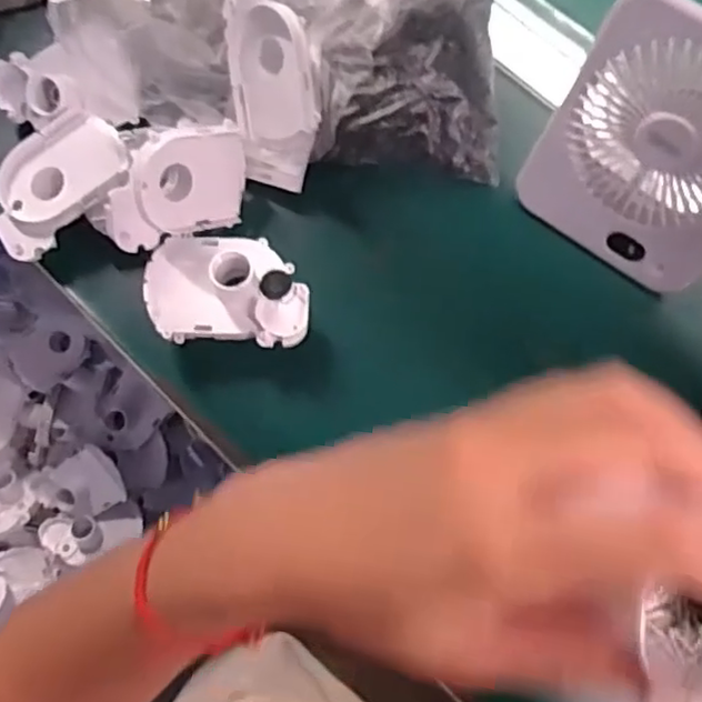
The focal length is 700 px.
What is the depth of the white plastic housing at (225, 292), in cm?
44.1
